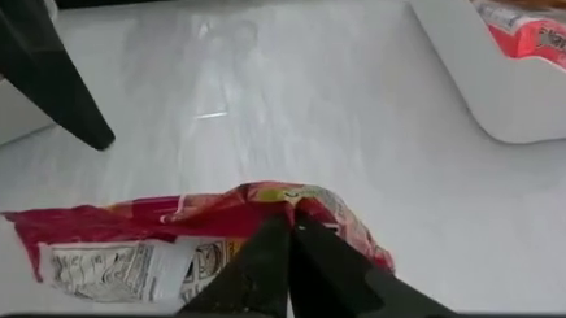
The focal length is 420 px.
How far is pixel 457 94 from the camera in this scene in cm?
35.4

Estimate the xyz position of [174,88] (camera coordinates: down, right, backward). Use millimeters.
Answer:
(-54, -84, -317)

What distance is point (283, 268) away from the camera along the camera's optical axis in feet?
0.240

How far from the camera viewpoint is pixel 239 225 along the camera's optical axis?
0.116 meters

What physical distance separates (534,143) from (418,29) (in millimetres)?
136

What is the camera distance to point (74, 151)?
27.6cm

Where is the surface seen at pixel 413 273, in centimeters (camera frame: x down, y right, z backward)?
(7.0, 7.9, -26.7)

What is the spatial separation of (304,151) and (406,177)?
74 millimetres

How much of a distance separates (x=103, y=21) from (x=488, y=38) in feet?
0.991

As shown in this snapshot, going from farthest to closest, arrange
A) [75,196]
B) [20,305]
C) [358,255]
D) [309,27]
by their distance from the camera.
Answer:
[309,27] → [75,196] → [20,305] → [358,255]

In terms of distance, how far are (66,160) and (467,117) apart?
0.300 metres

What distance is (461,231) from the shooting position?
11.31 inches

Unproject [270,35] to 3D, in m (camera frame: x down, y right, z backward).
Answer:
(-0.106, -0.012, -0.361)

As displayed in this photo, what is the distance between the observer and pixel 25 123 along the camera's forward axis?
26.5 cm

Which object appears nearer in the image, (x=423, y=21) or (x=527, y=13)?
(x=527, y=13)

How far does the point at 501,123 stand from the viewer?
1.044ft

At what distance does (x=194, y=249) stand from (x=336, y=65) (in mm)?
262

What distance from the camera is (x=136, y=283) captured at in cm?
12.5

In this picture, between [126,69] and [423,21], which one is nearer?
[126,69]

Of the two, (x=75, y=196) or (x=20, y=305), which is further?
(x=75, y=196)

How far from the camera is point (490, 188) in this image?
308mm

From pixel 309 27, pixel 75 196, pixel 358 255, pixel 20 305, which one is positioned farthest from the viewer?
pixel 309 27

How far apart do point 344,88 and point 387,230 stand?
0.120m
